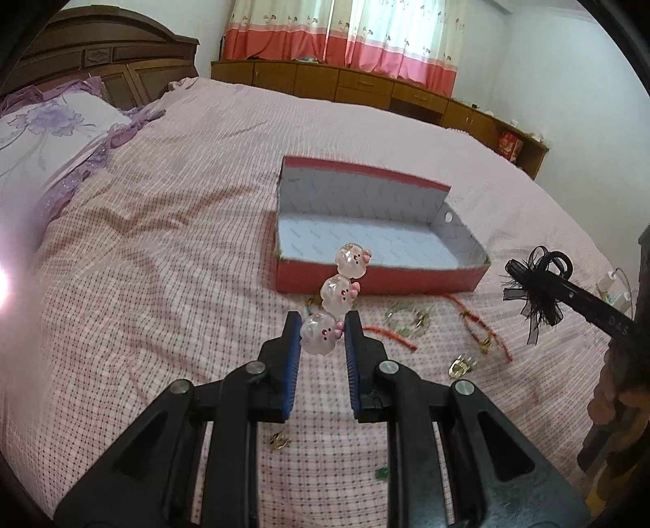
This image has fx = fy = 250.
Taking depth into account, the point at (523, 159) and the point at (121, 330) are 106.9 inches apart.
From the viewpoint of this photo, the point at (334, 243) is 12.7 inches away.
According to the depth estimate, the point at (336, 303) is 4.6 inches from the camera.
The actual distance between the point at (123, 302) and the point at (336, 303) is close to 8.8 inches.
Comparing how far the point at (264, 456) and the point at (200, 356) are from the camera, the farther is the point at (200, 356).
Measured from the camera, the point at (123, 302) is 7.6 inches away.
